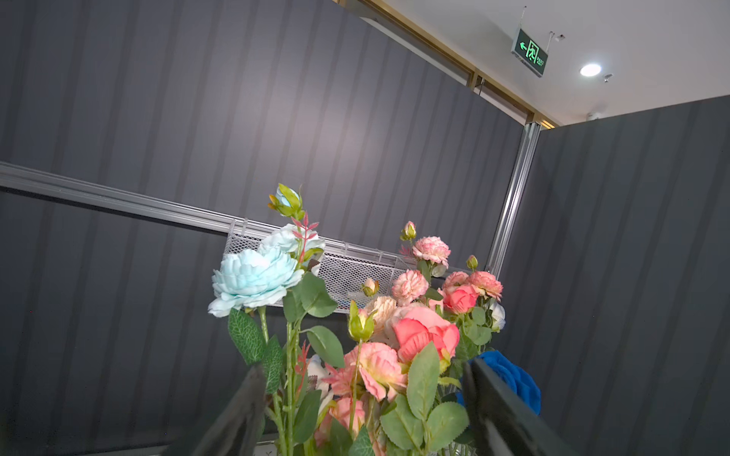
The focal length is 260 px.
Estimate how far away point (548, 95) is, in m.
2.408
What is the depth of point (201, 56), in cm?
47.1
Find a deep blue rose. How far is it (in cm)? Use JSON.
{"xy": [513, 376], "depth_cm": 24.8}
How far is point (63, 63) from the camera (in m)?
0.405
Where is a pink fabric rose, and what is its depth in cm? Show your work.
Pixel: (422, 328)
Edge pixels: (396, 336), (458, 331)
Span in the image = sqrt((458 - 396)^2 + (336 - 331)^2) = 62 px
Physical span ≈ 6.9 cm
Distance from the camera = focal length * physical span / span in the image = 260 * 6.9 / 62 = 28.9 cm
